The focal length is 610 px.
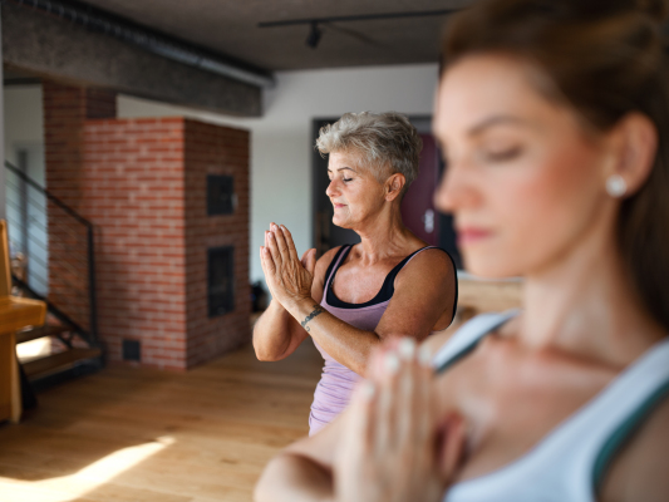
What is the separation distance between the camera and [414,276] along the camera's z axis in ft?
5.15

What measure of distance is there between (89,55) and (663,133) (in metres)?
5.09

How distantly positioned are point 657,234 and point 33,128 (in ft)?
29.2

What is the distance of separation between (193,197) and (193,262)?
1.84 ft

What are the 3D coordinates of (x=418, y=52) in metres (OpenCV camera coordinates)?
(0.89, -2.09, 6.42)

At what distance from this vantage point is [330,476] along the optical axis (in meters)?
0.84

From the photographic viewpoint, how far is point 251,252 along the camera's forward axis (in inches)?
314

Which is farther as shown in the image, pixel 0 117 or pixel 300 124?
pixel 300 124

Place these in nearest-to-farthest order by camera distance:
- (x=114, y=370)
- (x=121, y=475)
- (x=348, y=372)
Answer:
(x=348, y=372), (x=121, y=475), (x=114, y=370)

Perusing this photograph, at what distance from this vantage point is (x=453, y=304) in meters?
1.64

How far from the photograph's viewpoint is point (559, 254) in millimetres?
626

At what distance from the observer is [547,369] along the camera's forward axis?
67 cm

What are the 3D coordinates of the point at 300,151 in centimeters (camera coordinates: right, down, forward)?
(-43, -126, 773)

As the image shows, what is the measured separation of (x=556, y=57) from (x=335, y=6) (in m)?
4.38

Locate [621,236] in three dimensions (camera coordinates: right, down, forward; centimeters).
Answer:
(31, -2, 65)

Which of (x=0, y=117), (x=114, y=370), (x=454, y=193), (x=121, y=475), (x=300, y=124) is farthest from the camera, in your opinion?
(x=300, y=124)

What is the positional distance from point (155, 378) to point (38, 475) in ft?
5.90

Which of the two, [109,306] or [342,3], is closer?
[342,3]

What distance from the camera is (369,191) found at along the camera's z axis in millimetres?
1698

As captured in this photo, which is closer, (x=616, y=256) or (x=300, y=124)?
(x=616, y=256)

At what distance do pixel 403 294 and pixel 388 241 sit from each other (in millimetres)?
231

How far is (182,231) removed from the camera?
16.9 feet

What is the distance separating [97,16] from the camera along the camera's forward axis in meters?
4.66
